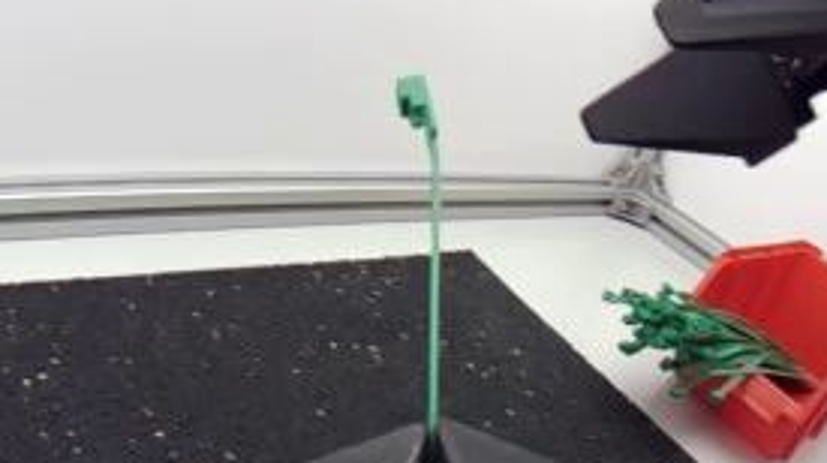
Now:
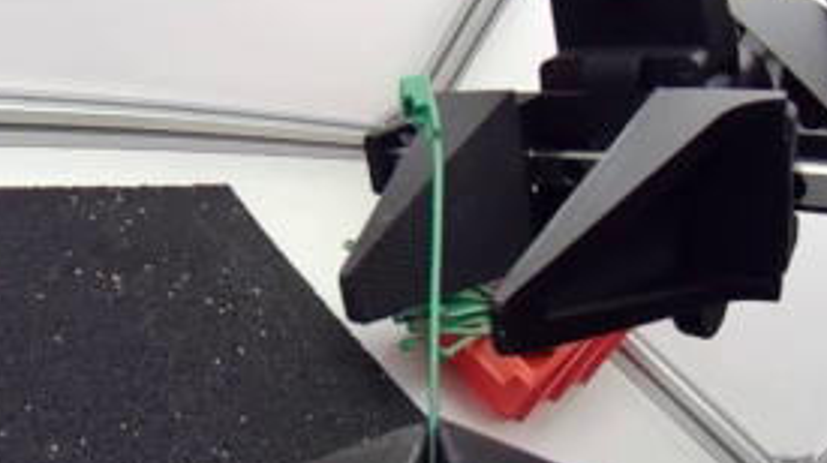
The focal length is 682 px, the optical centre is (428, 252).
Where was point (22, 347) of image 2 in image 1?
[284, 422]
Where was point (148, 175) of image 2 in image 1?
[392, 247]
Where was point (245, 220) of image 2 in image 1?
[493, 284]
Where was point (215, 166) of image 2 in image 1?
[460, 233]
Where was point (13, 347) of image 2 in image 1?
[274, 423]
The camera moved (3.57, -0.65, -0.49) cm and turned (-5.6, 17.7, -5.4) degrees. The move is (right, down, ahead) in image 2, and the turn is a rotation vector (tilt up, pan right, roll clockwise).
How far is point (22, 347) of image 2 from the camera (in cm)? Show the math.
In image 1: (284, 422)
Lens distortion: too large to triangulate
Depth ≈ 35.3 cm
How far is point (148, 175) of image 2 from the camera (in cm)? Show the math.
In image 1: (392, 247)
Lens distortion: too large to triangulate
Depth ≈ 60.6 cm
